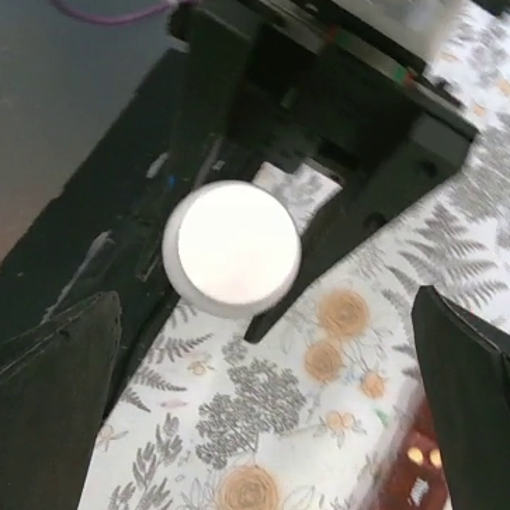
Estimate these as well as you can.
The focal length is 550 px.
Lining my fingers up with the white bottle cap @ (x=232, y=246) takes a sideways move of 1.1 centimetres to the left.
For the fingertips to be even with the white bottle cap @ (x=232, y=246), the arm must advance 2.9 centimetres.
